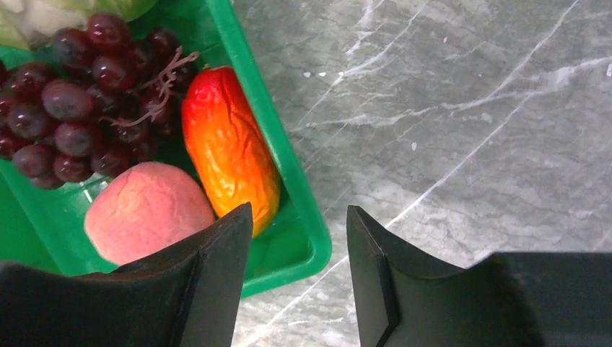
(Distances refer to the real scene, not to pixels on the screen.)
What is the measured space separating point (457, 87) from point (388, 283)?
0.193 metres

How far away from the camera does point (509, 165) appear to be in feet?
0.752

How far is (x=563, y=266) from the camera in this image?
0.110ft

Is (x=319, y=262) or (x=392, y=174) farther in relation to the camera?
(x=392, y=174)

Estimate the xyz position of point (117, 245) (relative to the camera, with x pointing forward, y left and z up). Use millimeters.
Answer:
(180, 113, -42)

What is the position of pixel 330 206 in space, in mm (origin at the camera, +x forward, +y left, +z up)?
(243, -15, -27)

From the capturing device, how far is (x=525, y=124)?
22.3 cm

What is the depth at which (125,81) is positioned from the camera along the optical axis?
170 mm

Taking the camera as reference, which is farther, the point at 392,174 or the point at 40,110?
the point at 392,174

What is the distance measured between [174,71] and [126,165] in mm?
64

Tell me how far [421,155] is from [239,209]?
0.498 feet

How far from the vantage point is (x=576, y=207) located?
0.233m

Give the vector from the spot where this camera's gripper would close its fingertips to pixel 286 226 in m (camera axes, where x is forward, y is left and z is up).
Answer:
(0.093, 0.013, -0.023)

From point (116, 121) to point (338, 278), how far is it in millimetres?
192

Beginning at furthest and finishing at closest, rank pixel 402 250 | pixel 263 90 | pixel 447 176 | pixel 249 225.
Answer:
pixel 447 176 → pixel 263 90 → pixel 249 225 → pixel 402 250

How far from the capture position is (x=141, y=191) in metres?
0.177

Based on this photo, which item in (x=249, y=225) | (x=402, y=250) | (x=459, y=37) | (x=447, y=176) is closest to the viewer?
(x=402, y=250)

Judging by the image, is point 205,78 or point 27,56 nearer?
point 205,78

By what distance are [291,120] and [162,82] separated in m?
0.088

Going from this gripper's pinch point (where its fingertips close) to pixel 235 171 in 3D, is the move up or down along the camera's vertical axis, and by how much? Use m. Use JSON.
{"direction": "up", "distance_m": 0.019}

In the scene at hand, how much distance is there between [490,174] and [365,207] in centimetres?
9.5

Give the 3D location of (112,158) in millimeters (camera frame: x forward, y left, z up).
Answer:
(185, 118, 8)

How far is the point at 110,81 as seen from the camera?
0.546 ft

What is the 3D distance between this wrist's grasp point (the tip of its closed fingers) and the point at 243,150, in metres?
0.061

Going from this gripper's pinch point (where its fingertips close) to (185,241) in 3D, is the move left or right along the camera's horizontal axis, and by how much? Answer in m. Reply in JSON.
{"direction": "left", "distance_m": 0.033}

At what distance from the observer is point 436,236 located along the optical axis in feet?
0.799

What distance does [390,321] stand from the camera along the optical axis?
2.67 inches
